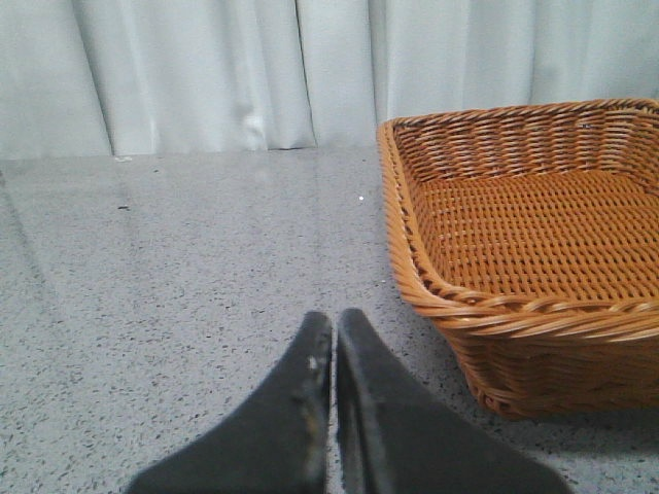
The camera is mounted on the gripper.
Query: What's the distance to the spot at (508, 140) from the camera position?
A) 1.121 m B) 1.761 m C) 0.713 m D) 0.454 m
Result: D) 0.454 m
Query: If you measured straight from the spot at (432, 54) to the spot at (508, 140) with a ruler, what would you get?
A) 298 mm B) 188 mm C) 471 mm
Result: B) 188 mm
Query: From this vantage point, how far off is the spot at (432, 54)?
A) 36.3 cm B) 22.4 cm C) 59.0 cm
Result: C) 59.0 cm
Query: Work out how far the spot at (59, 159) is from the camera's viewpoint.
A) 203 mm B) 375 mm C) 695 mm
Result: C) 695 mm
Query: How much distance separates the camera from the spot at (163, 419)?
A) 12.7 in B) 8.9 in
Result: B) 8.9 in
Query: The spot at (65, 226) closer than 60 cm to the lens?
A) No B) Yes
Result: B) Yes
